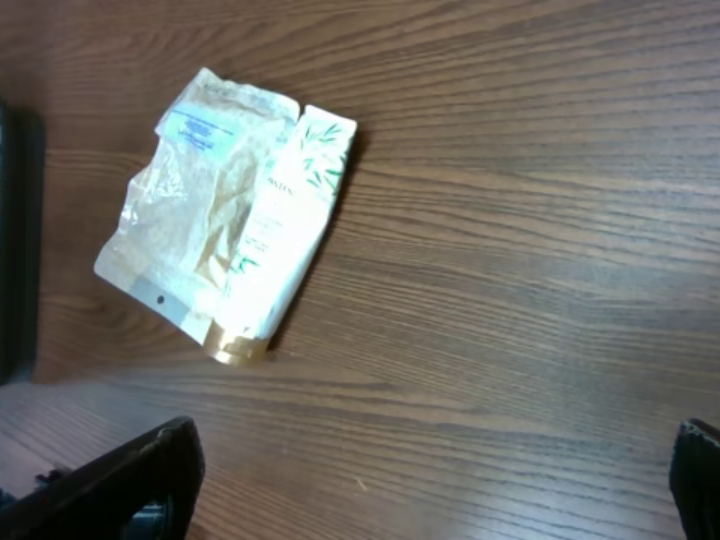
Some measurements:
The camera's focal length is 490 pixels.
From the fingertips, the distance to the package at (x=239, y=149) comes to 0.37 m.
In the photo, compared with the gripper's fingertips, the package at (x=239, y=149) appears higher.
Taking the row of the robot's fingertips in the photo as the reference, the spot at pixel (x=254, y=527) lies below it.
